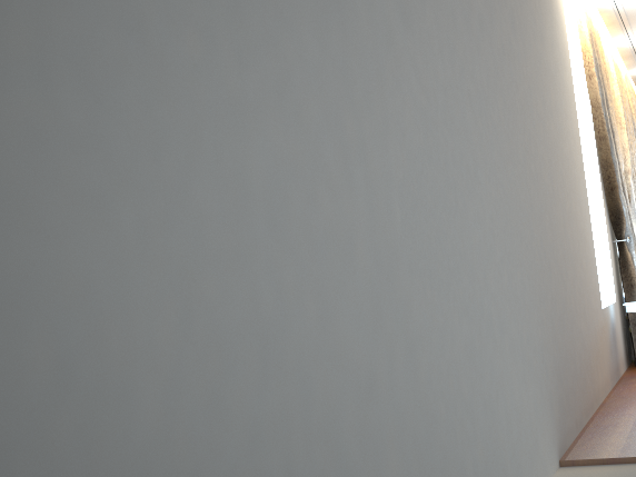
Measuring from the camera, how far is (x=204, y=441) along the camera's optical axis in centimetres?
224

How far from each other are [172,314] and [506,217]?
3766 millimetres

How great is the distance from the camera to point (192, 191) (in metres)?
2.31

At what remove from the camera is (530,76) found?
714cm

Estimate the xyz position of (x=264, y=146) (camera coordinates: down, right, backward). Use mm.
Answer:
(-252, -146, -2699)

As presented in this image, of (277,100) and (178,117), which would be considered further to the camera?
(277,100)

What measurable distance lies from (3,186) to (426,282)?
2479mm

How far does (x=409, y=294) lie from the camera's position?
3.76 m

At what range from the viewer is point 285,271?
8.98 feet

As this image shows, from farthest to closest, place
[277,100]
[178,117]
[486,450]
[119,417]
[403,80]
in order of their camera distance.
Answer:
1. [486,450]
2. [403,80]
3. [277,100]
4. [178,117]
5. [119,417]

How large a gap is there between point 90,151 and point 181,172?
0.34 m

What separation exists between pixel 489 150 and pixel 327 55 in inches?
94.9

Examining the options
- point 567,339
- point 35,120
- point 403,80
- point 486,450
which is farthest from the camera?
point 567,339

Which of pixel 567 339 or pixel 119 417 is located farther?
pixel 567 339

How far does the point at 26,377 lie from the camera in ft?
5.66

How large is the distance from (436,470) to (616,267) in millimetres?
8081

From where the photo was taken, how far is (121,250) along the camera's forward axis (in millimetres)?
2023

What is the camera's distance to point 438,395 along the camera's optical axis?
156 inches

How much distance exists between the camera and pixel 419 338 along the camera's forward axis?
382cm

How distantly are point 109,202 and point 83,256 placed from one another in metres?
0.14

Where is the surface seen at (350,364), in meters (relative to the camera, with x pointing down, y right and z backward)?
(0.39, 0.10, -3.11)

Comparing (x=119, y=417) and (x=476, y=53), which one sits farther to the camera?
(x=476, y=53)

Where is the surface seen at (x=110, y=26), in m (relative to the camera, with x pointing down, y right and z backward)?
(-0.44, -0.43, -2.07)
